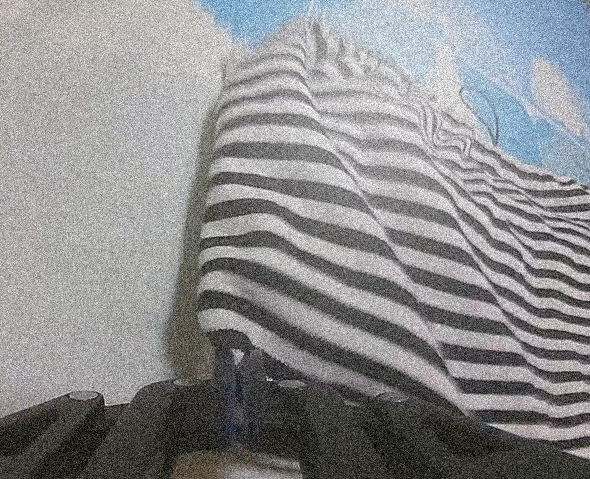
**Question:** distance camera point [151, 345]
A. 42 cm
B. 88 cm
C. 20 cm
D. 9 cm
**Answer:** C

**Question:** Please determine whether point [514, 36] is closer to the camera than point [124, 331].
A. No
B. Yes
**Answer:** A

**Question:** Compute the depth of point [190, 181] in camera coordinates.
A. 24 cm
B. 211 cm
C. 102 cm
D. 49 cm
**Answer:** A

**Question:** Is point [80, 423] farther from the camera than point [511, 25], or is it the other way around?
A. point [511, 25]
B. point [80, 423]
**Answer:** A

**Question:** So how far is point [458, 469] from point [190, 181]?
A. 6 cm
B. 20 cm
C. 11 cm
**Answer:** B

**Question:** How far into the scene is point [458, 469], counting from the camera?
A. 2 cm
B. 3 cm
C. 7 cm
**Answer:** C

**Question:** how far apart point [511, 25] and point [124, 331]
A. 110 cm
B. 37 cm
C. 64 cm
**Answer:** C

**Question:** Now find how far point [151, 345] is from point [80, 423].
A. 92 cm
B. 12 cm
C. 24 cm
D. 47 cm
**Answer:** B

